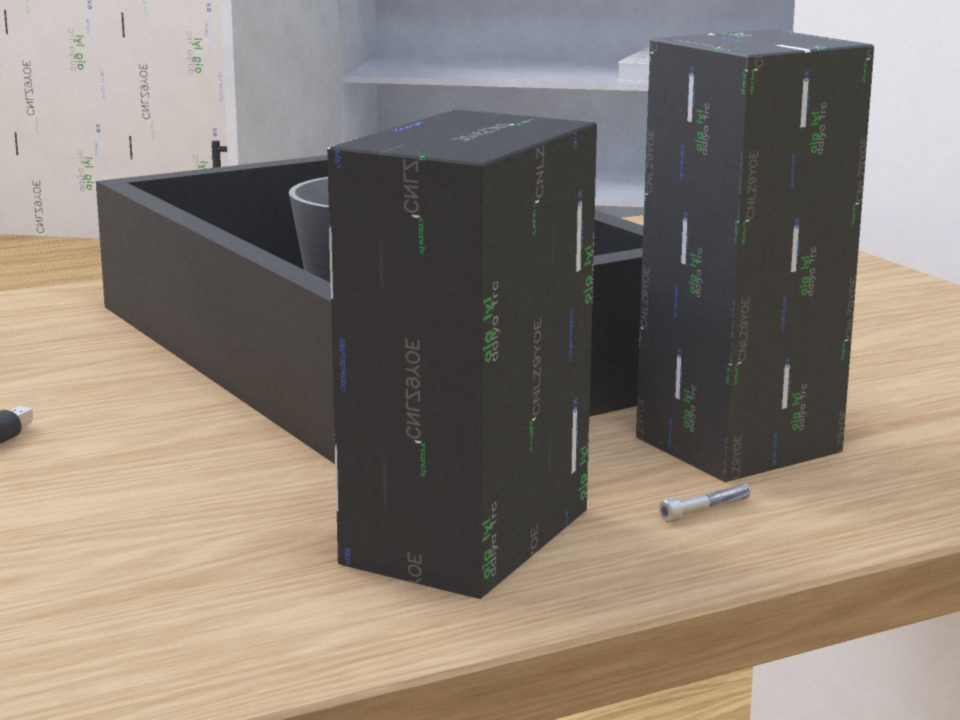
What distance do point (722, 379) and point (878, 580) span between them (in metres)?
0.113

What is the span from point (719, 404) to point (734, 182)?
0.317ft

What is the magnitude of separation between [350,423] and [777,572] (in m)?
0.171

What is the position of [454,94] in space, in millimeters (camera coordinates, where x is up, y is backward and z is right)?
(431, -2648, -41)

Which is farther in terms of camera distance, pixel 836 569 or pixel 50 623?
pixel 836 569

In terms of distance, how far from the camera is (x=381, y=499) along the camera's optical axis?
0.604 m

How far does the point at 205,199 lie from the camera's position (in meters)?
0.955

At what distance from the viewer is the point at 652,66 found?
0.697 metres

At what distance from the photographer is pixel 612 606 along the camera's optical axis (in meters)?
0.591

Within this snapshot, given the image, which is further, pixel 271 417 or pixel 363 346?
pixel 271 417

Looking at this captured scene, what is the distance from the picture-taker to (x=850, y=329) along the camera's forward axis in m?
0.718

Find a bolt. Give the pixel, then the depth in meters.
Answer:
(701, 502), 0.667 meters

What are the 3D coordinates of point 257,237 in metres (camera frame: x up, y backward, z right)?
(0.074, -0.980, -0.134)

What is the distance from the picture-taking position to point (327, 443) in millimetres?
724

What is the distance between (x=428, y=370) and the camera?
22.75 inches

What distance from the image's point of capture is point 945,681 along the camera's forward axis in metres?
1.161

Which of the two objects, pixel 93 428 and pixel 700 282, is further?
pixel 93 428

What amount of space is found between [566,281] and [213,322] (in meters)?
0.256
